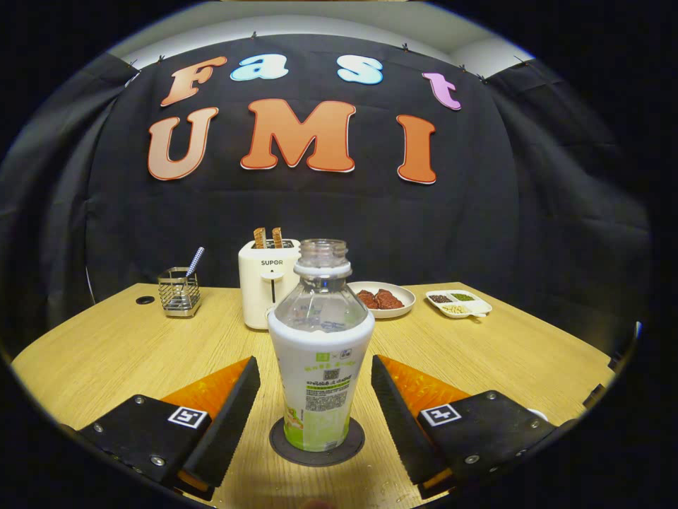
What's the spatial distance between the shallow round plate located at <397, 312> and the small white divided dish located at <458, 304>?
roughly 0.173 metres
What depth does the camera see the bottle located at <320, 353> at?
roughly 0.091 metres
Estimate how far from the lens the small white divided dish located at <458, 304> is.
roughly 0.469 metres
